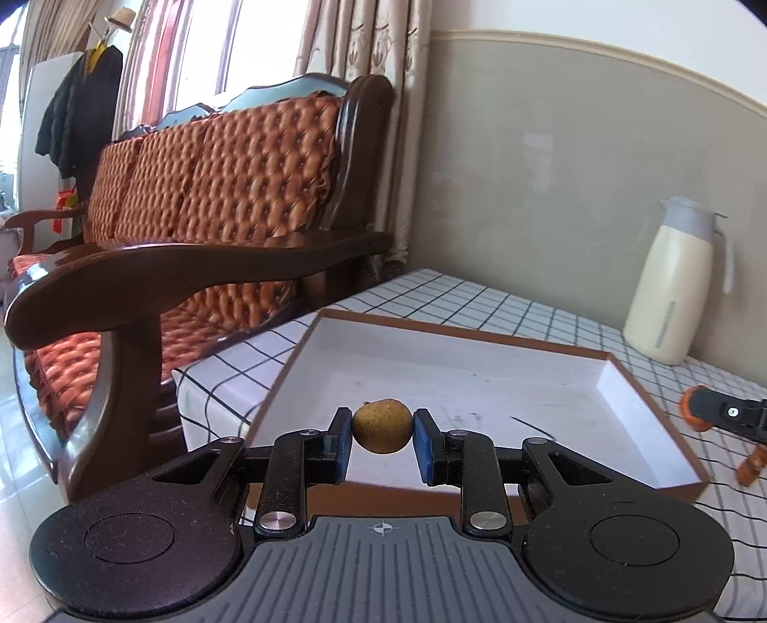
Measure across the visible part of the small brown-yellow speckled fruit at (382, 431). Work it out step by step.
True size ≈ 2.1 cm
Edges: (382, 399), (382, 453)
Size in pixels = 453 − 399 = 54 px
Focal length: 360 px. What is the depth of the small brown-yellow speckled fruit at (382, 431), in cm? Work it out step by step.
Depth = focal length × true size ÷ size in pixels = 360 × 2.1 ÷ 54 = 14.0 cm
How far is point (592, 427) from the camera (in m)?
0.294
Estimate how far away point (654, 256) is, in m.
0.447
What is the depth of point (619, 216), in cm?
54.4
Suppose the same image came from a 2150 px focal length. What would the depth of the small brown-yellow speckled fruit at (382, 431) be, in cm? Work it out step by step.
Depth = focal length × true size ÷ size in pixels = 2150 × 2.1 ÷ 54 = 83.6 cm
